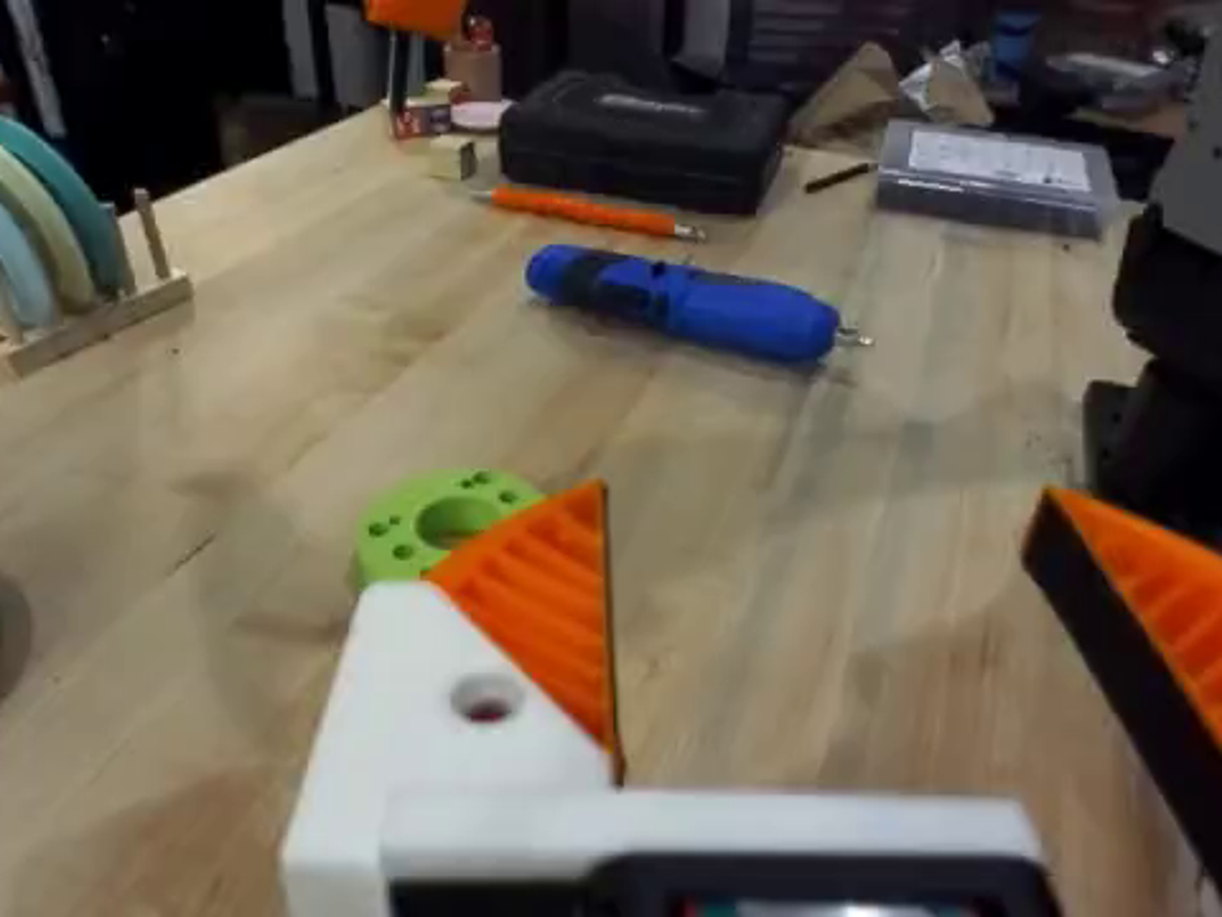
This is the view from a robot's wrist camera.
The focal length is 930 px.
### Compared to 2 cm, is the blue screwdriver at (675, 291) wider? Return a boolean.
true

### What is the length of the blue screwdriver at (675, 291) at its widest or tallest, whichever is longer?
Best guess, 22.0 cm.

